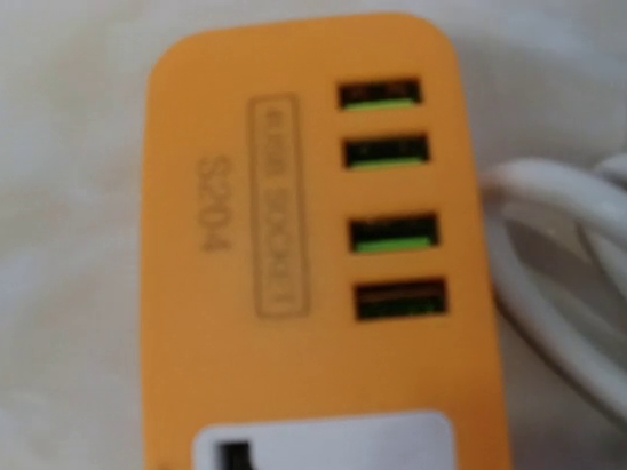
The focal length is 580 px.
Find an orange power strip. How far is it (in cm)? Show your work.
Position in the image: (326, 411)
Edge pixels: (142, 296), (487, 279)
Apparent size = sqrt((487 - 142)^2 + (296 - 279)^2) = 345 px
Physical size: about 4.7 cm
Distance from the camera = focal length * physical size / apparent size = 580 * 4.7 / 345 = 7.9 cm
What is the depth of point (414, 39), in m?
0.085
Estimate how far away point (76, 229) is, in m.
0.116
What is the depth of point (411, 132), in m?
0.082
